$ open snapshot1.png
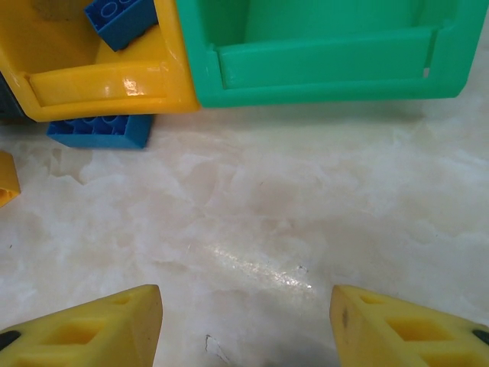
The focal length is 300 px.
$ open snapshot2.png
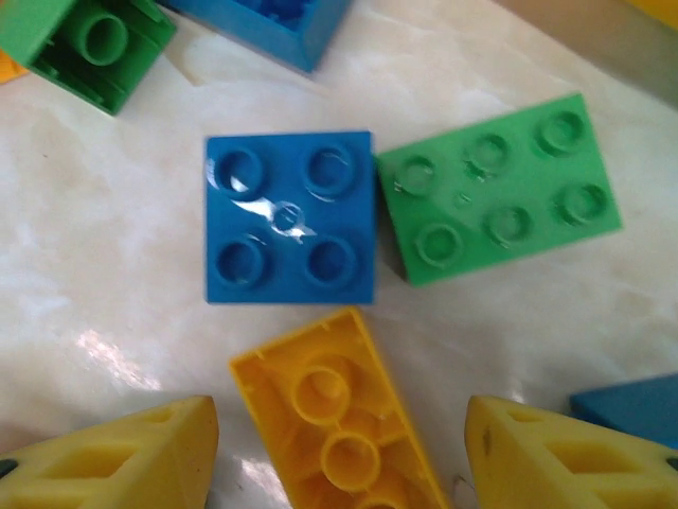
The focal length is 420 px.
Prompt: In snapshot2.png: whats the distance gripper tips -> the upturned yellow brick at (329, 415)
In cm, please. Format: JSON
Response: {"value_cm": 0.3}

